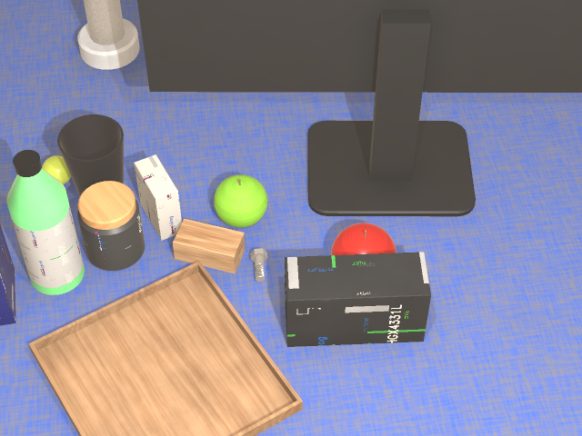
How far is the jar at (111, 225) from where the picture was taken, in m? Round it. 1.3
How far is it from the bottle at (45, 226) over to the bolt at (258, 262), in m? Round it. 0.3
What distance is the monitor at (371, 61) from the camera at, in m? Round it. 1.3
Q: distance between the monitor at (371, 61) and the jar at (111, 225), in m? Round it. 0.4
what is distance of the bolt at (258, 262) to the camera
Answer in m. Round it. 1.4
